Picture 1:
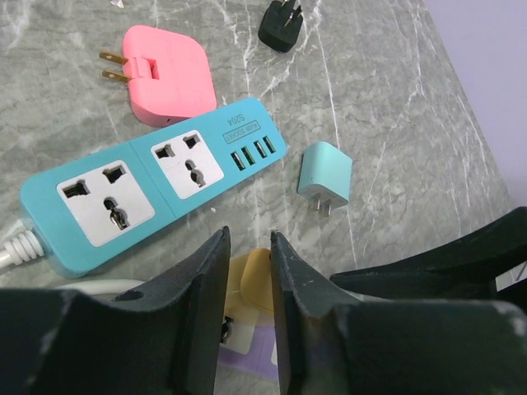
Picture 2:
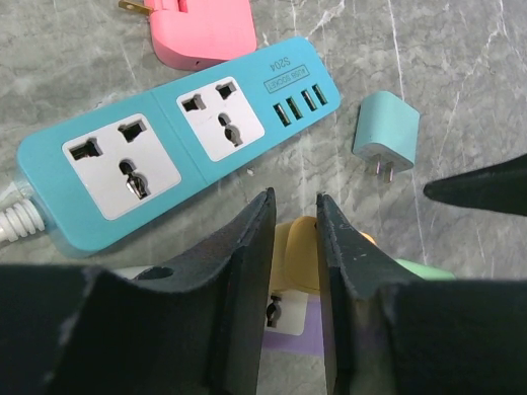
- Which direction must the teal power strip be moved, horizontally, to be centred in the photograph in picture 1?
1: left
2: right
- 2: right
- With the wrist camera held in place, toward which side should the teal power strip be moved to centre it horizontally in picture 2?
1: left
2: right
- 2: right
